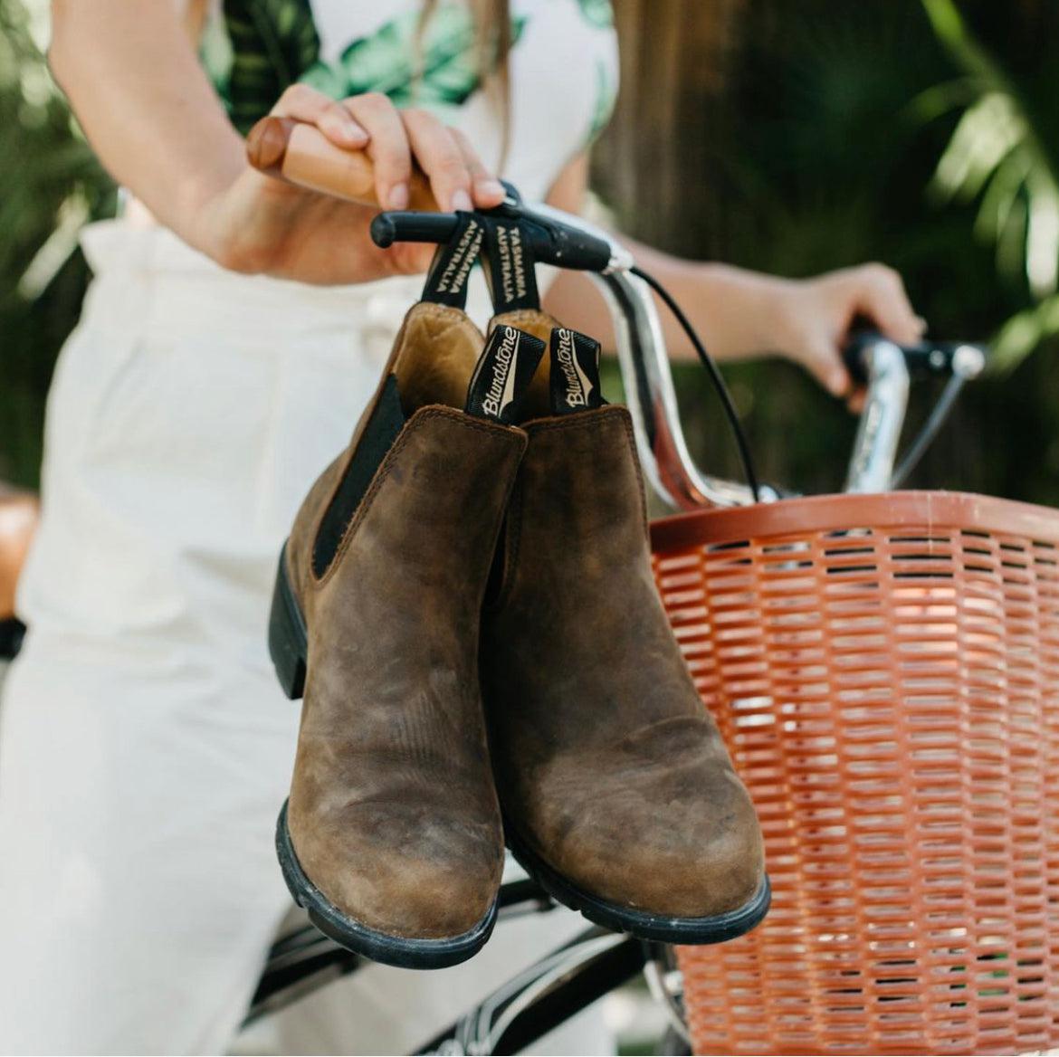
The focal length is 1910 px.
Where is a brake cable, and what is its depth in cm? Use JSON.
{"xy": [714, 377], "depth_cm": 92.1}
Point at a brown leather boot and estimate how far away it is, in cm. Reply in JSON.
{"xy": [402, 652], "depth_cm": 77.2}
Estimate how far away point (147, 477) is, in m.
1.01
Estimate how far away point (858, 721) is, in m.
0.83
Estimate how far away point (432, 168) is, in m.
0.79
